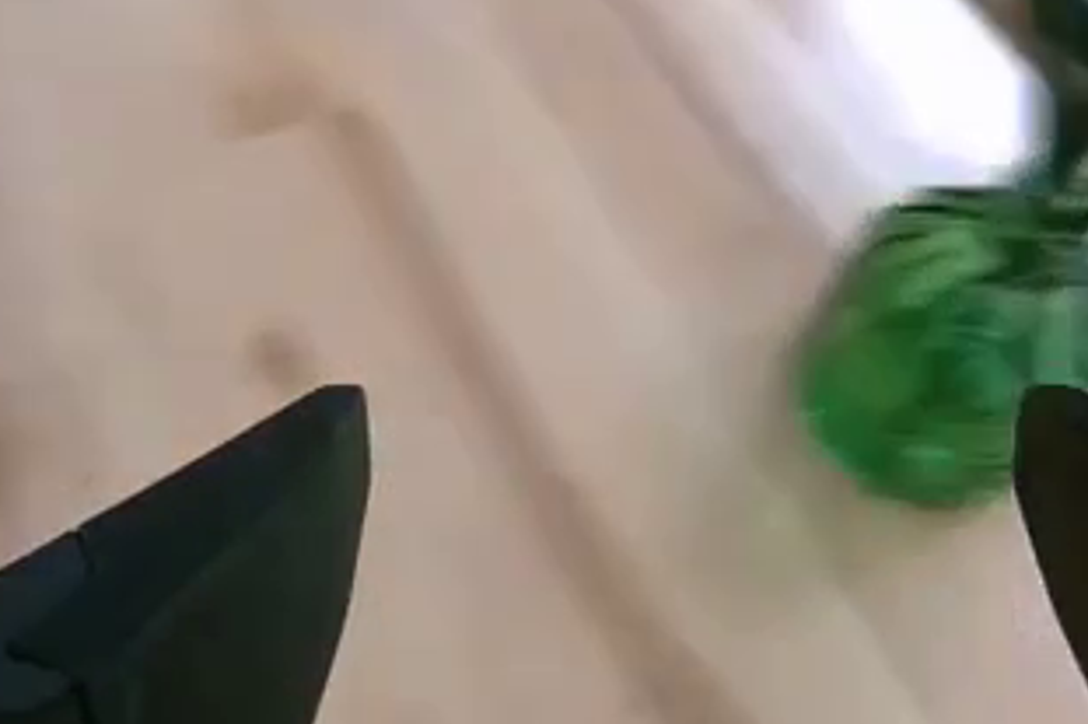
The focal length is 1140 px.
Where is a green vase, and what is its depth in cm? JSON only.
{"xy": [942, 344], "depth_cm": 23.9}
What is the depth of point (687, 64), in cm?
34.9
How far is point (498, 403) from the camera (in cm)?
27.1
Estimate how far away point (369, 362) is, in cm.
27.1
